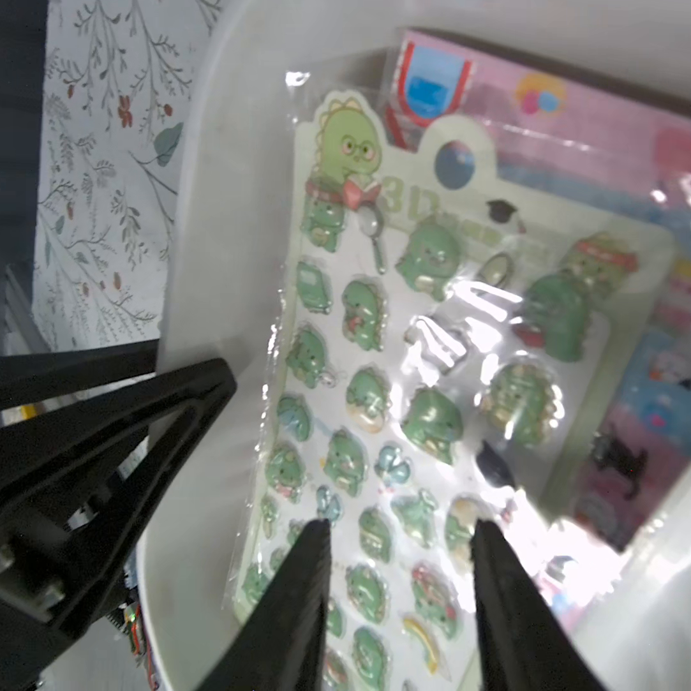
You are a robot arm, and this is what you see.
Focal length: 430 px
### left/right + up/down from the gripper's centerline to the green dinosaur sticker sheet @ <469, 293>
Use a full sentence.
To line the gripper up with the green dinosaur sticker sheet, it should move 1.5 centimeters right and 4.2 centimeters up.

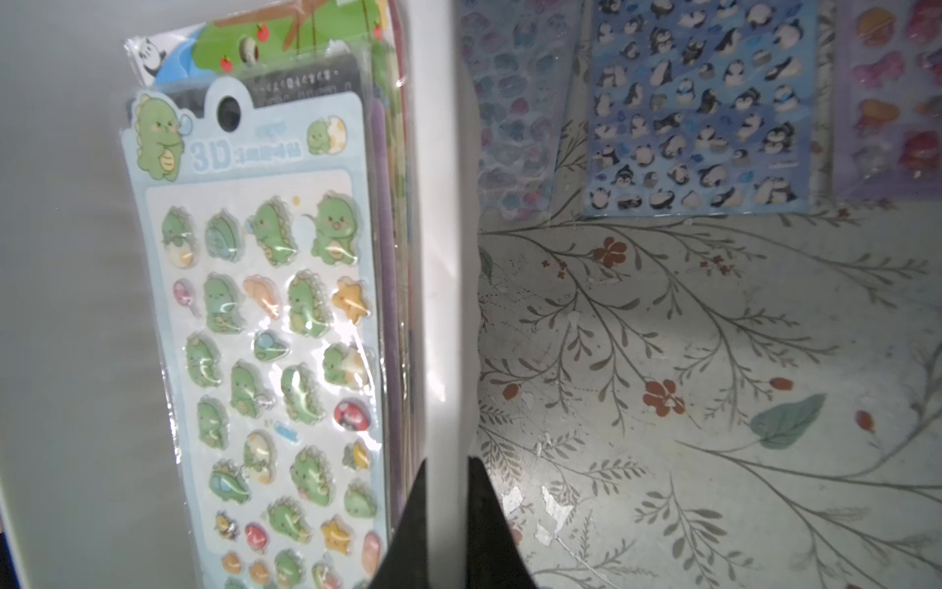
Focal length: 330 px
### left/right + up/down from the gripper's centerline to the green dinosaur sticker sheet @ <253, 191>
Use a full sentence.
To line the gripper up with the green dinosaur sticker sheet @ <253, 191>, it should move 7.9 centimeters left and 6.2 centimeters up.

